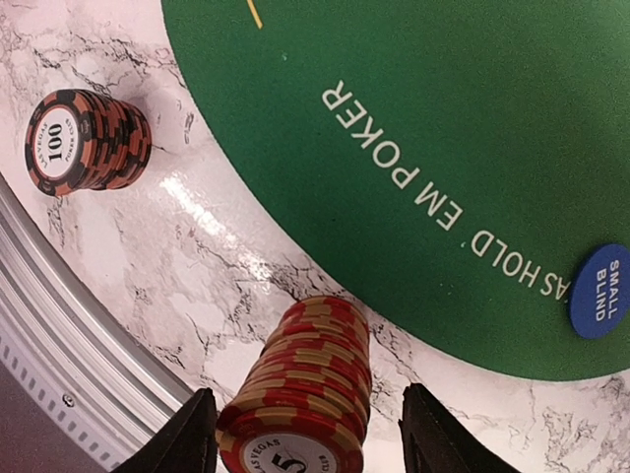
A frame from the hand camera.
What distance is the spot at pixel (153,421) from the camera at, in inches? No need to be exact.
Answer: about 6 inches
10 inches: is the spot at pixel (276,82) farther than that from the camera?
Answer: no
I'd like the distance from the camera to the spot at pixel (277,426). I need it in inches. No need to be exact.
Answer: about 3 inches
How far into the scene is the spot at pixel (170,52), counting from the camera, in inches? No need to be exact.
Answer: about 5 inches
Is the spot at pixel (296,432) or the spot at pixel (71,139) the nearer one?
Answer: the spot at pixel (296,432)
